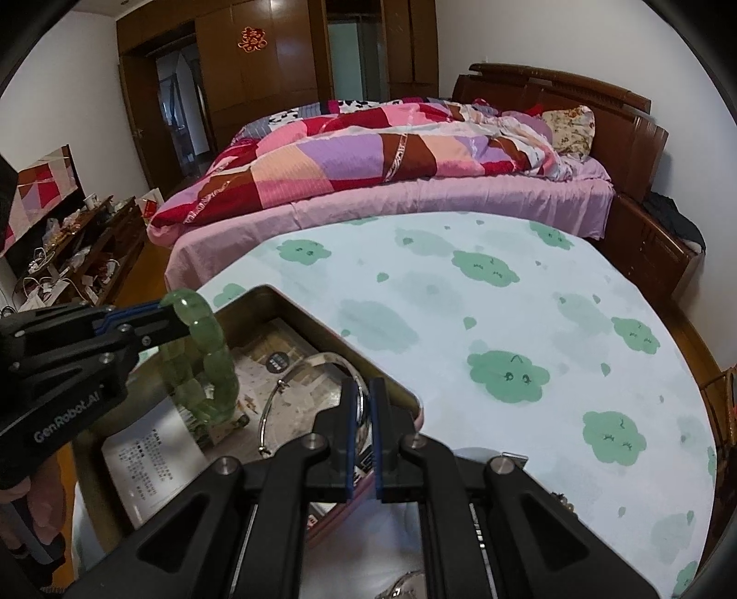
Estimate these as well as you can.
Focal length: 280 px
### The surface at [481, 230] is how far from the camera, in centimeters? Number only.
30.1

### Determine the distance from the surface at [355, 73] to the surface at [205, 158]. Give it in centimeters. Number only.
270.8

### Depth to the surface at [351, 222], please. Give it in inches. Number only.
13.1

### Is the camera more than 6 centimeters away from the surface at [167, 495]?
yes

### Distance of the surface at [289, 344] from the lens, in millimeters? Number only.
211

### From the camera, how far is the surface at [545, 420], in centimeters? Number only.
15.4

